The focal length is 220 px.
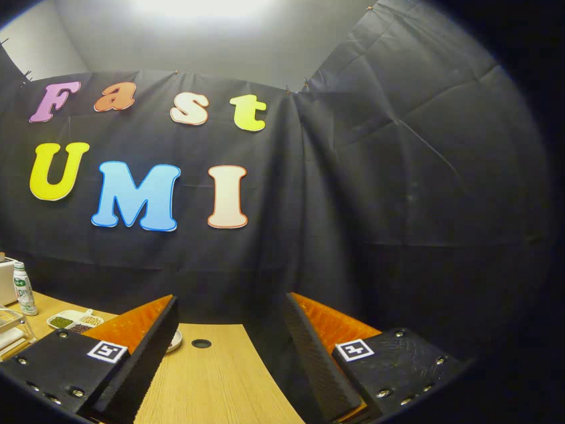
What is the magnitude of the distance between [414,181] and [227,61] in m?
1.25

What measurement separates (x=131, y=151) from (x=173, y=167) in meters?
0.20

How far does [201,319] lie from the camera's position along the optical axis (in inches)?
27.95

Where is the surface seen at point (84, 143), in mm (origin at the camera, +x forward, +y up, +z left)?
(607, 352, 822)

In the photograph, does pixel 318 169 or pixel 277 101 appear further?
pixel 277 101

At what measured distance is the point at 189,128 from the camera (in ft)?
2.77

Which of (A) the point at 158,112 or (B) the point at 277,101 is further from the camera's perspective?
(B) the point at 277,101

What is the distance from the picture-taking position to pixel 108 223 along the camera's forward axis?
62.4 cm

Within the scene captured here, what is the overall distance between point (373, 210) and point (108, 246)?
2.998 feet

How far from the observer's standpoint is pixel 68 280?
1.614 ft

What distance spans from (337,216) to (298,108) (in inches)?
29.92

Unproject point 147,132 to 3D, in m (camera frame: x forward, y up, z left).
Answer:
(0.753, 0.404, 0.559)

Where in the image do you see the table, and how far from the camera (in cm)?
(201, 343), 45.4 cm

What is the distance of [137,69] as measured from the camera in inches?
30.27

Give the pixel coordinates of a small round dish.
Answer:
[174,341]

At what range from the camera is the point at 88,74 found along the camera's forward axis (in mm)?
611

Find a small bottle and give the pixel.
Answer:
[24, 289]

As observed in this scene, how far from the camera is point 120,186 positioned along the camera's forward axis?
668mm

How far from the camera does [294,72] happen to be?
45.17 inches

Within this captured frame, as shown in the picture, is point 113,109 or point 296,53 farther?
point 296,53
